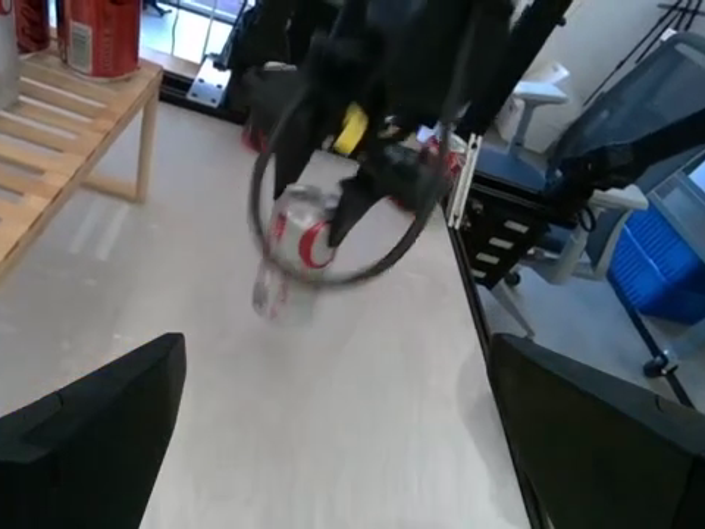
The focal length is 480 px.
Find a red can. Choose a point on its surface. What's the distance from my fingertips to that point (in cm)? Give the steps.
Where the fingertips would meet: pixel (334, 352), depth: about 11.0 cm
Red can: pixel (99, 22), depth: about 38.2 cm
Ahead = object depth - fingertip depth = 38.2 - 11.0 = 27.2 cm
Right of the fingertips: about -16.5 cm
Down from the fingertips: about -21.9 cm
Distance = sqrt(ahead^2 + right^2 + down^2) = sqrt(27.2^2 + (-16.5)^2 + (-21.9)^2) = 38.6 cm
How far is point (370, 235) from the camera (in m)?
0.669
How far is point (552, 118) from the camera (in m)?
3.338
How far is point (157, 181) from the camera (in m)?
0.610
